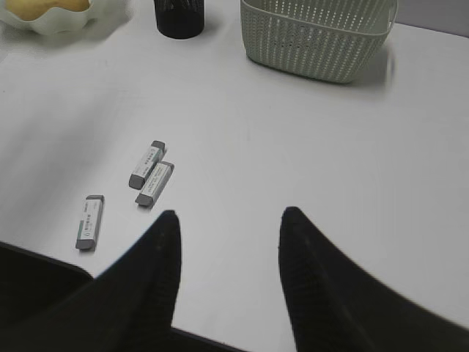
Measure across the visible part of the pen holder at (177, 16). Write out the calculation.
Physical span ≈ 7.1 cm
Opposite edges: (156, 19), (204, 19)
Span in the image = 204 - 156 = 48 px
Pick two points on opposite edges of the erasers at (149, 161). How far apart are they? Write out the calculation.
Physical span ≈ 6.2 cm
Opposite edges: (132, 187), (162, 142)
Span in the image = sqrt((162 - 132)^2 + (187 - 142)^2) = 54 px
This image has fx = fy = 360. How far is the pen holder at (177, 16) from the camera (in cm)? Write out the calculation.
Depth = focal length * physical span / span in the image = 360 * 7.1 / 48 = 53.2 cm
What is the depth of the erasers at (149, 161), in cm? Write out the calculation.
Depth = focal length * physical span / span in the image = 360 * 6.2 / 54 = 41.3 cm
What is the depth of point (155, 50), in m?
0.522
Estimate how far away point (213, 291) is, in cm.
31.6
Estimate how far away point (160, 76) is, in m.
0.486
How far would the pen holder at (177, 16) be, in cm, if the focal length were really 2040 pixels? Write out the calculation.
Depth = focal length * physical span / span in the image = 2040 * 7.1 / 48 = 301.8 cm
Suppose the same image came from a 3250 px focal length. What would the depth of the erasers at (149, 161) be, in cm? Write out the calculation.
Depth = focal length * physical span / span in the image = 3250 * 6.2 / 54 = 373.1 cm
